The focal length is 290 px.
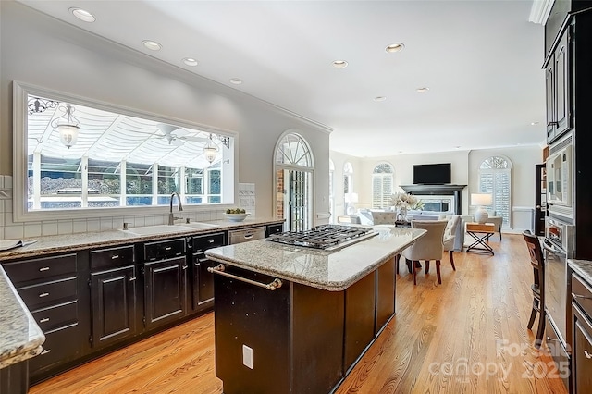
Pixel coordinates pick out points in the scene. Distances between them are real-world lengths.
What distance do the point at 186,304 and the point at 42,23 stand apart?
2716 millimetres

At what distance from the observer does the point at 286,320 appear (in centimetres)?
153

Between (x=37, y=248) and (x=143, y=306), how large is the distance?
95cm

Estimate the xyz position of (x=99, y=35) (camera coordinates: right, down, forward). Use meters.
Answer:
(-1.77, -1.46, 2.59)

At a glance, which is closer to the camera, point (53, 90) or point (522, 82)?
point (53, 90)

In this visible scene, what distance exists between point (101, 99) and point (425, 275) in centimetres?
486

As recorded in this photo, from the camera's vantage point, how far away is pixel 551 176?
7.22ft

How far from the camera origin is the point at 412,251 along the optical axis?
425 cm

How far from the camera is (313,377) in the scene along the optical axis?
5.54 feet

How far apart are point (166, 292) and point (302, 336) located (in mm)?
1688

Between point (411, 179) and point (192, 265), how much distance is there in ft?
30.8

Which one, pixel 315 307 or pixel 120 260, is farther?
pixel 120 260

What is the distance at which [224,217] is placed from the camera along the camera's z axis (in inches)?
156

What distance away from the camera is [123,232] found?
8.82 ft

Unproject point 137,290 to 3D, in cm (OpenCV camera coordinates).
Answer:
(-138, 81, 249)

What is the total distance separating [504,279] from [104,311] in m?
5.09

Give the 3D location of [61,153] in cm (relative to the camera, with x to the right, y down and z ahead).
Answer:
(-224, -41, 274)

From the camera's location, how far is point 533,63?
3131 millimetres

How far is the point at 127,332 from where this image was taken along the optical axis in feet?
7.96

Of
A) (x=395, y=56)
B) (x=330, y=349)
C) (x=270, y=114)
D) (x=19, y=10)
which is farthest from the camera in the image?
(x=270, y=114)

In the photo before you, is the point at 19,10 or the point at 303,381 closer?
the point at 303,381

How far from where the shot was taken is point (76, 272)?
6.98 feet

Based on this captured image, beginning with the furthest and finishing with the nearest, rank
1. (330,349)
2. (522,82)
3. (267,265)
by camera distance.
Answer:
(522,82) > (330,349) > (267,265)
